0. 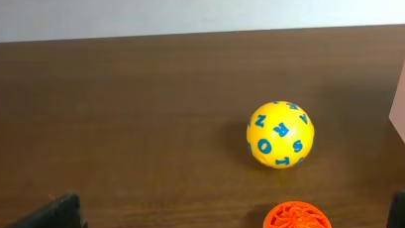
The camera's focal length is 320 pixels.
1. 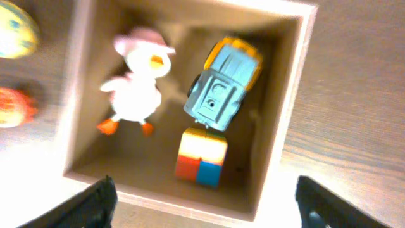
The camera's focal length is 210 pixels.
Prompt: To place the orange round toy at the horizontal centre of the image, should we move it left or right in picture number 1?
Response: right

